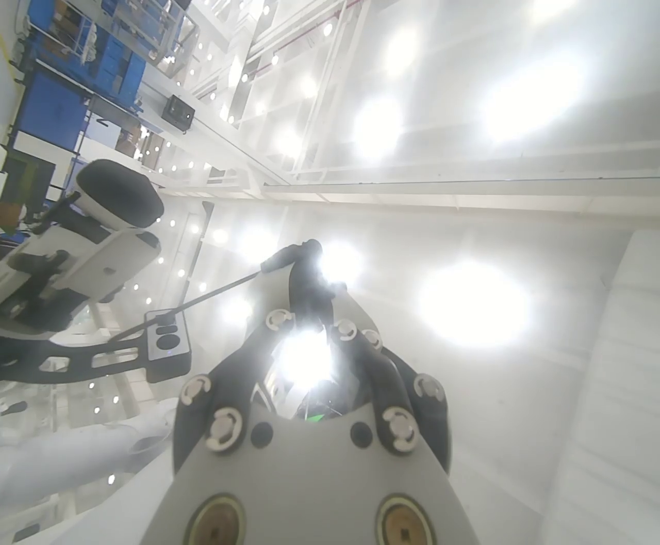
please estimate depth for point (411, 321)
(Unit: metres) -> Roughly 2.345 metres from the viewpoint.
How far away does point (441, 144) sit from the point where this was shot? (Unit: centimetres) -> Point (441, 144) sits about 248.8 centimetres away.
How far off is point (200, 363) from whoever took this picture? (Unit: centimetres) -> It's roughly 464.8 centimetres from the lens.
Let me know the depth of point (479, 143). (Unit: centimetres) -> The camera is 219.8 centimetres from point (479, 143).
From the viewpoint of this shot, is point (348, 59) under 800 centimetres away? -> yes
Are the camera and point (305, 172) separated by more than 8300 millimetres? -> no
